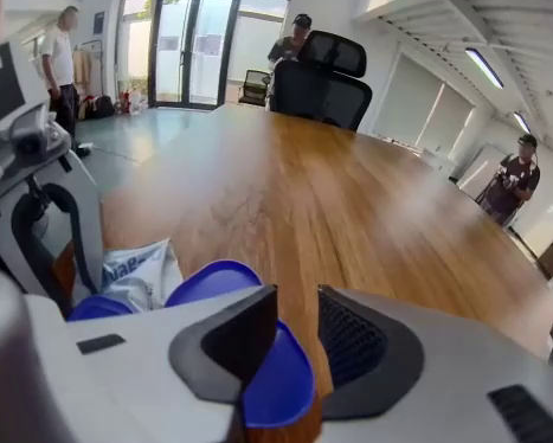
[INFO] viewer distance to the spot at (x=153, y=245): 15.3 cm
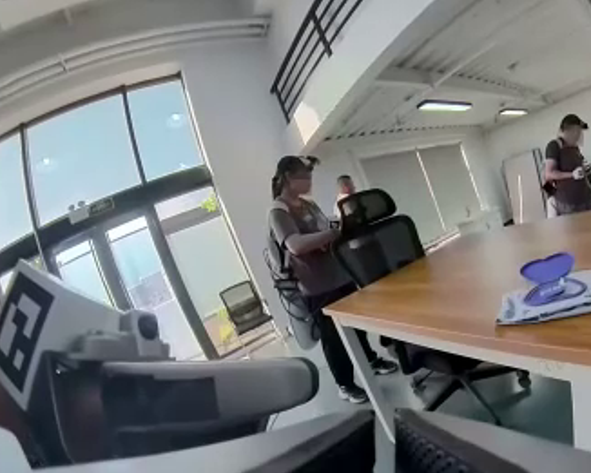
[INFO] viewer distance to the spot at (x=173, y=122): 433.6 cm
